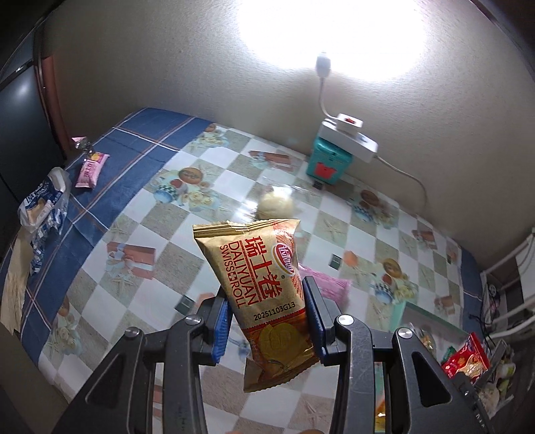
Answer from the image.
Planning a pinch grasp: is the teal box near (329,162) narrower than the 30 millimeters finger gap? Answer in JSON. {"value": false}
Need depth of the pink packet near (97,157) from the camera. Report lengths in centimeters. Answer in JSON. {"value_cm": 31.5}
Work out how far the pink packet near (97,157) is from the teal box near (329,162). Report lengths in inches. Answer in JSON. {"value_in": 19.7}
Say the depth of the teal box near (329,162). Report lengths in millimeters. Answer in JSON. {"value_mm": 379}
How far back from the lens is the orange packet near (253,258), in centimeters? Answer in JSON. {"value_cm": 9.9}
